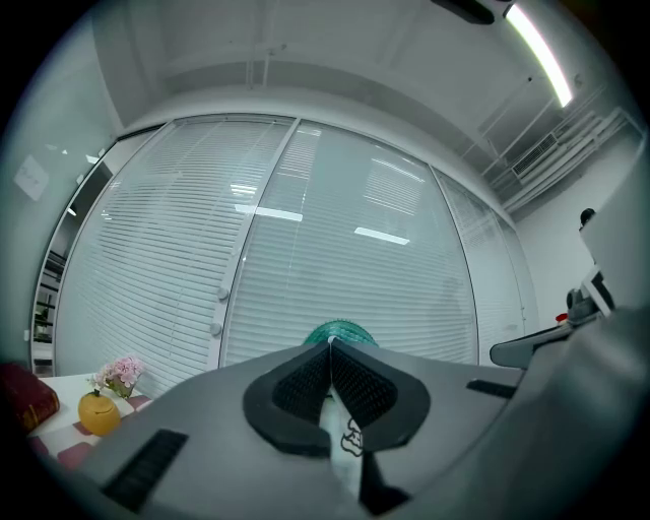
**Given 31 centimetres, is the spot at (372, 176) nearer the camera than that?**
no

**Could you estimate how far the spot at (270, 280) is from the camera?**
About 44.0 centimetres from the camera.

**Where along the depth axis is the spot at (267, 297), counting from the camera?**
Maybe 42.1 centimetres.

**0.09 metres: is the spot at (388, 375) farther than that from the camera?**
no

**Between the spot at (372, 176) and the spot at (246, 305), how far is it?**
I get 81.6 centimetres.

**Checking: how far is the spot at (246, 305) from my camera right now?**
Maybe 39.9 centimetres.

